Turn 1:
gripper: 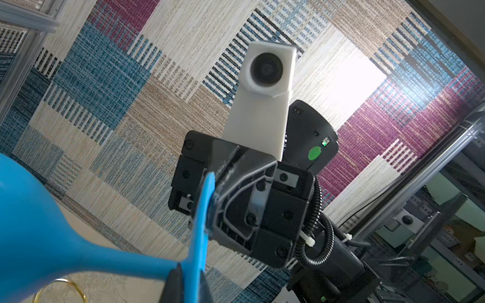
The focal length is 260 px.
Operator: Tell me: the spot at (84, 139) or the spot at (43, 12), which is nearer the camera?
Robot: It looks like the spot at (43, 12) is nearer.
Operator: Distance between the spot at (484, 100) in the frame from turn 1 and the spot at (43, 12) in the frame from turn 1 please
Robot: My estimate is 113.3 centimeters.
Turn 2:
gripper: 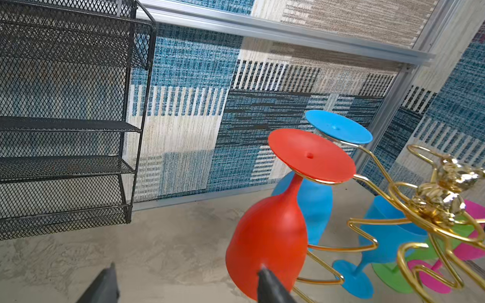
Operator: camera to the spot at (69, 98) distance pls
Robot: It's roughly 38.0 centimeters from the lens.
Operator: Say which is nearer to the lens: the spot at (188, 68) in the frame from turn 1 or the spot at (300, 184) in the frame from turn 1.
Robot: It looks like the spot at (300, 184) in the frame from turn 1 is nearer.
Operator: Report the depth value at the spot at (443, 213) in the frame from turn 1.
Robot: Around 73.6 centimeters.
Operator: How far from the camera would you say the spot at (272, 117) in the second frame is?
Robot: 68.0 centimeters, roughly.
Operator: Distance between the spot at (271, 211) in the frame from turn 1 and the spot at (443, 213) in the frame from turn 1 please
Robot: Roughly 69.9 centimeters in a straight line.
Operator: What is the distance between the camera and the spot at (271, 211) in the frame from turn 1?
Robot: Close to 20.1 centimeters.
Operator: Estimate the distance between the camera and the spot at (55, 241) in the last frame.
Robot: The spot at (55, 241) in the last frame sits about 40.6 centimeters away.
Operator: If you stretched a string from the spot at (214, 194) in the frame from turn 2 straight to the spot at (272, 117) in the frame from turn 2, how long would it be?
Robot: 23.7 centimeters or so.
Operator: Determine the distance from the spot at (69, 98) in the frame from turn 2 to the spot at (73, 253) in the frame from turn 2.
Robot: That's roughly 25.1 centimeters.
